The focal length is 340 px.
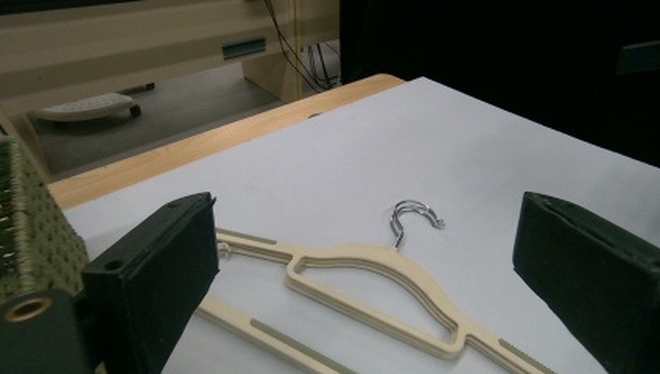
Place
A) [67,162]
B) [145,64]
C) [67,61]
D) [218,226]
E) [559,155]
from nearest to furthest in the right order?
[218,226]
[559,155]
[67,61]
[145,64]
[67,162]

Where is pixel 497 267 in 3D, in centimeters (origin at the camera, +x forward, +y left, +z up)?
(32.4, -16.1, -7.7)

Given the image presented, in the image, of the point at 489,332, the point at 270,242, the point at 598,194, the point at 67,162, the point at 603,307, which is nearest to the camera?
the point at 603,307

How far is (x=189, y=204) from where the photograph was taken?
0.267 feet

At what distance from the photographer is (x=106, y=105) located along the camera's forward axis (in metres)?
1.64

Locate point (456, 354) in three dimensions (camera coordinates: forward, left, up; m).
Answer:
(0.255, -0.096, -0.127)

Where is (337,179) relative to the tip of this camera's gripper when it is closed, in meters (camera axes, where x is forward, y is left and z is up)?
(0.308, 0.002, 0.016)

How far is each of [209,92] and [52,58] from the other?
0.92 m

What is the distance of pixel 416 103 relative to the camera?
23.25 inches

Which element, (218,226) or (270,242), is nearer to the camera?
(270,242)

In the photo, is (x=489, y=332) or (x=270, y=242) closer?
(x=489, y=332)

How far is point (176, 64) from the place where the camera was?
53.98 inches

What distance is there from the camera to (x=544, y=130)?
0.53 meters

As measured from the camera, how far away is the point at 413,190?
1.345ft

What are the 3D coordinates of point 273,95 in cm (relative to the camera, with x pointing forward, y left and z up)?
(199.1, 33.8, 53.7)

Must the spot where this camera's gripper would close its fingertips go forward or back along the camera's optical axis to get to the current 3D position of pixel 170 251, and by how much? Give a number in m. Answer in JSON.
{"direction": "back", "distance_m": 0.044}

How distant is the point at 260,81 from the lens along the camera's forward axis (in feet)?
6.75

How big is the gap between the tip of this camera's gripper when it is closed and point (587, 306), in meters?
0.06

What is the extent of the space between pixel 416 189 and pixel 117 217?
34.1 centimetres

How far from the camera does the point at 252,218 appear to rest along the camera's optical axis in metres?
0.37

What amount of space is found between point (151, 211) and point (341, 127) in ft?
0.94

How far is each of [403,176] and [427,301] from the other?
0.18 m

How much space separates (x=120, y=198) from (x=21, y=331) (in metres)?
0.39

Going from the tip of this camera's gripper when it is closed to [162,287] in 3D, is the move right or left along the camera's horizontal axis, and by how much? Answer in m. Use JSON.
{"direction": "left", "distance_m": 0.043}

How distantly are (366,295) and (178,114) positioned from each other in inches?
70.08

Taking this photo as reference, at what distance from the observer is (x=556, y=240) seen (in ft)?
0.25
